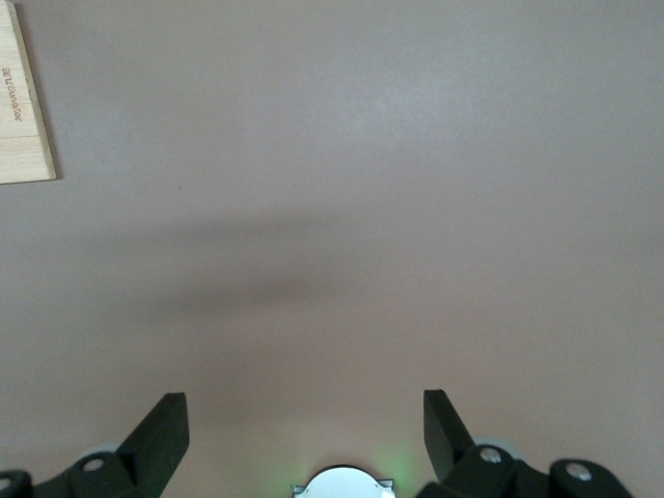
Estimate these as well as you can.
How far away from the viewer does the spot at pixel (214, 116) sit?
It's 58.3cm away.
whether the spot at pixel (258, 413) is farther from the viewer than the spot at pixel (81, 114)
yes
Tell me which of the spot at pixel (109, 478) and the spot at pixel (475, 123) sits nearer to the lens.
That's the spot at pixel (109, 478).
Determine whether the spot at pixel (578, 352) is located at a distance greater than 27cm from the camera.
yes
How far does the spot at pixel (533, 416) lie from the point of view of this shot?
The spot at pixel (533, 416) sits about 69.1cm away.
